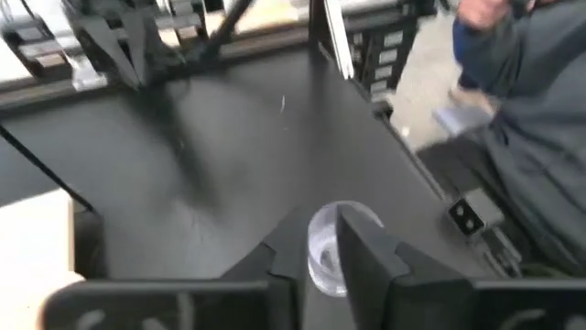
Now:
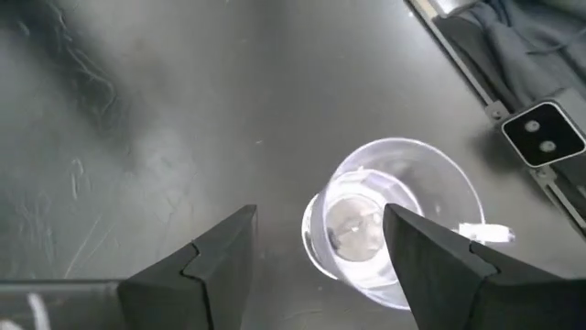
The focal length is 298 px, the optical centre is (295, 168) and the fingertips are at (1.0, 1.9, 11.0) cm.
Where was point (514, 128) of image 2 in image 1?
[452, 213]
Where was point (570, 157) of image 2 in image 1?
[482, 232]
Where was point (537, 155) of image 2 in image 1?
[466, 230]
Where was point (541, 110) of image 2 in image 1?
[462, 202]
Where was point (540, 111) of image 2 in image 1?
[462, 202]
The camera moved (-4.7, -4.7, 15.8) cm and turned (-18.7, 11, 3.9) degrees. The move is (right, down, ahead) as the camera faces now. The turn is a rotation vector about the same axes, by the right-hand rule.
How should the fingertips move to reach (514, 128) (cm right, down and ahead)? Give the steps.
Match in image 1: (452, 213)
Lens distortion: small
With the camera's turn undone = (452, 213) rotated by (18.7, -11, -3.9) degrees = (385, 107)
Shift in x = 385 − 514 = -129 px
Pixels from centre = 385 − 295 = 90 px
Depth = (focal length × move right − pixels from centre × move ahead) ÷ shift = (298 × (-4.7) − 90 × 15.8) ÷ (-129) = (-1400.6 − 1422) ÷ (-129) = -2822.6 ÷ (-129) = 21.9 cm
Right of the camera ≈ 16.3 cm
Down from the camera ≈ -3.0 cm
From the fingertips = (right, down, depth) − fingertips = (16.3, -3.0, 21.9) − (1.0, 1.9, 11.0) = (15.3, -4.9, 10.9) cm
Between the fingers? no
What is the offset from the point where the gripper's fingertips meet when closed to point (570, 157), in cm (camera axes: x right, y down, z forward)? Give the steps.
Match in image 1: (482, 232)
Lens distortion: small
With the camera's turn undone = (482, 232) rotated by (18.7, -11, -3.9) degrees = (409, 122)
Shift in x = 409 − 570 = -161 px
Pixels from centre = 409 − 295 = 114 px
Depth = (focal length × move right − pixels from centre × move ahead) ÷ shift = (298 × (-4.7) − 114 × 15.8) ÷ (-161) = (-1400.6 − 1801.2) ÷ (-161) = -3201.8 ÷ (-161) = 19.9 cm
Right of the camera ≈ 18.7 cm
Down from the camera ≈ -0.8 cm
From the fingertips = (right, down, depth) − fingertips = (18.7, -0.8, 19.9) − (1.0, 1.9, 11.0) = (17.7, -2.7, 8.9) cm
Between the fingers? no
